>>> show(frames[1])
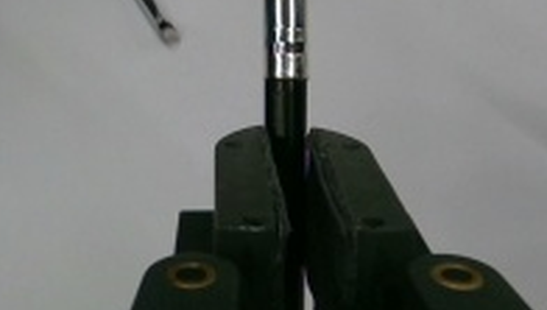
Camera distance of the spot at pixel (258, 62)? Approx. 259 mm.
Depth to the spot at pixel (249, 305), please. Approx. 75 mm.
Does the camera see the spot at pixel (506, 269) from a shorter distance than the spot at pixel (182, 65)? Yes.
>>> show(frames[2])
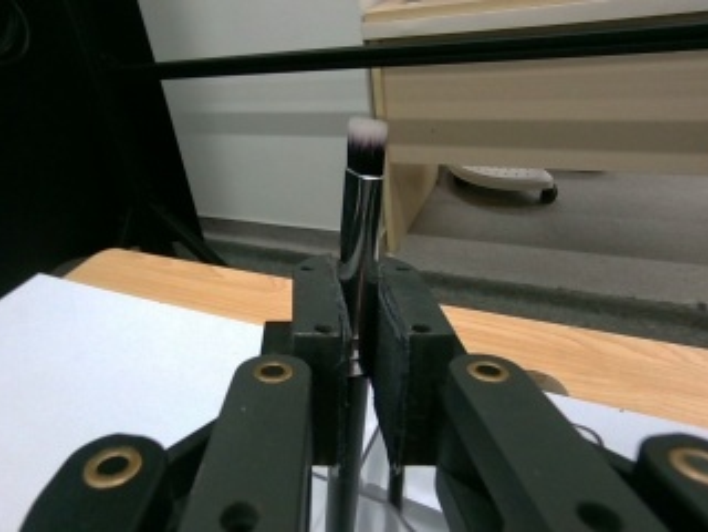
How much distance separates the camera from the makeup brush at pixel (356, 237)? Approx. 90 mm.
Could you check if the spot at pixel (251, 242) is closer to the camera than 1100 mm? No.
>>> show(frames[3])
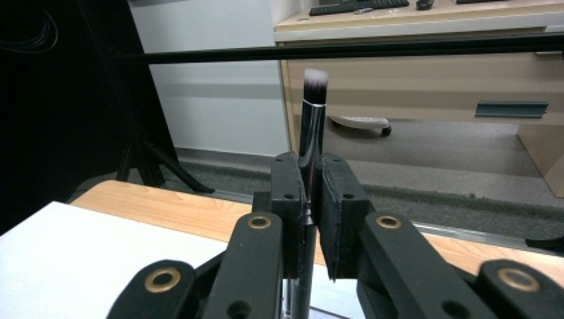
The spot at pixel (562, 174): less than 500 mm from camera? No.
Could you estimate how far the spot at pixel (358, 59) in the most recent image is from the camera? Approx. 1204 mm.
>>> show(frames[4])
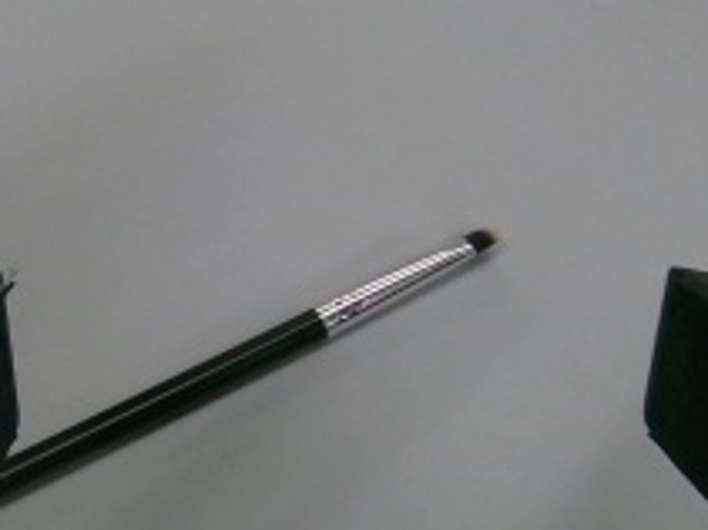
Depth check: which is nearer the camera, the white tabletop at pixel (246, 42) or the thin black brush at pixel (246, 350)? The thin black brush.
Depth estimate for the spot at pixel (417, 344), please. Approx. 172 mm.
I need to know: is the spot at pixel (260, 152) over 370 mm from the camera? No.
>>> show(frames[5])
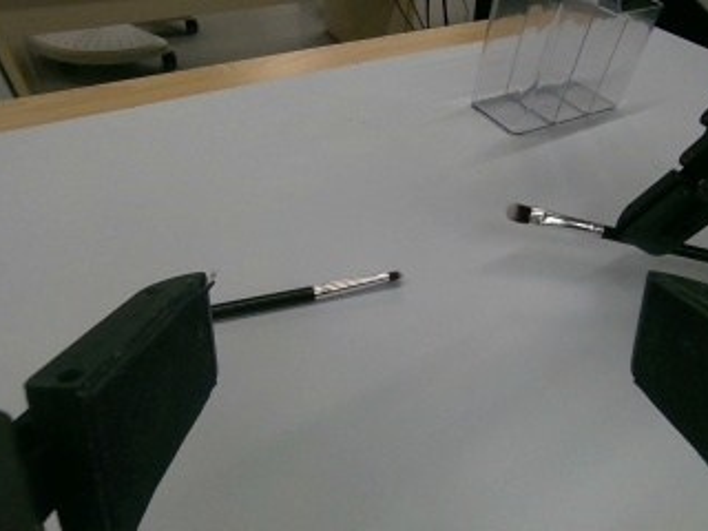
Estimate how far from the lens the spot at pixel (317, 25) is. Approx. 2122 mm.
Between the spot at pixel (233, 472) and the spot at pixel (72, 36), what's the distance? Approx. 1935 mm.
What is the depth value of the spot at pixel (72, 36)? Approx. 1663 mm.
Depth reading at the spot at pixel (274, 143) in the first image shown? Approx. 89 mm.
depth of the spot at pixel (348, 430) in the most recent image Approx. 201 mm.
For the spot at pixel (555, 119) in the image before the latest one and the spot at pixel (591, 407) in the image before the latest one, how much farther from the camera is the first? Approx. 36 mm.
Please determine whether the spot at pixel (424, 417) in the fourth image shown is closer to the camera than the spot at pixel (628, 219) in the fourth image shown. Yes.
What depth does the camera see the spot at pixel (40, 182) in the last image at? Approx. 309 mm.
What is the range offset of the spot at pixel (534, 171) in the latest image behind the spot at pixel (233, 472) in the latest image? Approx. 153 mm.
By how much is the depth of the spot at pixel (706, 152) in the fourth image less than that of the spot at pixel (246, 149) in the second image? 1394 mm.
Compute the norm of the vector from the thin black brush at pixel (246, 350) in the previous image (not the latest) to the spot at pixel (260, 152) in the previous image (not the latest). Approx. 58 mm.
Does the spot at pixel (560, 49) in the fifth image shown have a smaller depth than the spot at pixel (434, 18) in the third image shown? Yes.
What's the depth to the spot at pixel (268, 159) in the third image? Approx. 1624 mm.
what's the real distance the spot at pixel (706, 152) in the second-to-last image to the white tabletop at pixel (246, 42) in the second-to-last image Approx. 128 mm.
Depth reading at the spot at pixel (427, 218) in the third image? Approx. 1206 mm.
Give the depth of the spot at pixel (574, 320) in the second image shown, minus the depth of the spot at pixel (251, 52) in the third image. 319 mm.
